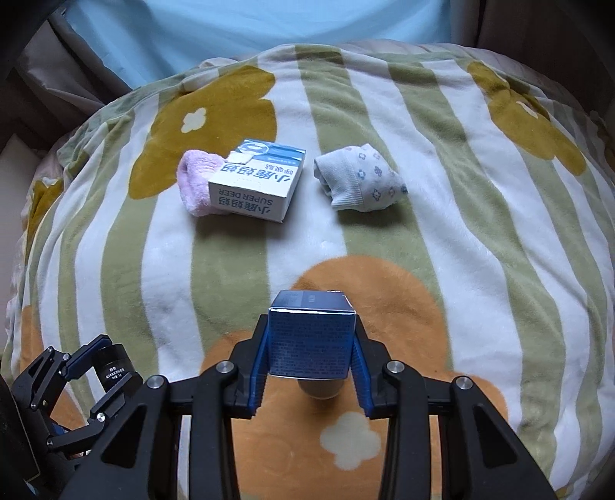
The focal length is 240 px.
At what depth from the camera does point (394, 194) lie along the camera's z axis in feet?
0.578

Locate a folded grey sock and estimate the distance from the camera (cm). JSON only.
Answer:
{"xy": [359, 179], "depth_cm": 17.5}

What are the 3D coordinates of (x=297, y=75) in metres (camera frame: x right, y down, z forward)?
(-0.015, -0.281, 0.271)

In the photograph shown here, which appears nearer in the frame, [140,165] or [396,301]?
[396,301]

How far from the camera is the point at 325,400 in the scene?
0.528ft

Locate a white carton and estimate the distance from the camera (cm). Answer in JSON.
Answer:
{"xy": [256, 187], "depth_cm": 17.0}

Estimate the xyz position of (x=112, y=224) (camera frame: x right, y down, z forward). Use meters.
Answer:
(-0.255, -0.051, 0.228)

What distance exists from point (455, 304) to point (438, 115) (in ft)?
0.825

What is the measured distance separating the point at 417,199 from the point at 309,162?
11.3cm

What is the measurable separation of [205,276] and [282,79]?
298mm

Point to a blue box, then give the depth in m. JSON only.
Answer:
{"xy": [311, 339], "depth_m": 0.097}

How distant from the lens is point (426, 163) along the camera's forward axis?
0.217m

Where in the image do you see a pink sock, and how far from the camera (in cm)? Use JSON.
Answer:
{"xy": [194, 183], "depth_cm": 18.7}

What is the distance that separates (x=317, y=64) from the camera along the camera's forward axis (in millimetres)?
279

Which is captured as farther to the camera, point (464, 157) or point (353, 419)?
point (464, 157)

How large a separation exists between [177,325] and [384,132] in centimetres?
30.1

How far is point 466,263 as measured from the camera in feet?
0.557

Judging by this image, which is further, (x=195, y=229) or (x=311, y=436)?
(x=195, y=229)

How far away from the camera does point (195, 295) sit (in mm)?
192

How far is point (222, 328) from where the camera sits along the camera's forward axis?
0.186 m

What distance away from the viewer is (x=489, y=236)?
18.4 centimetres
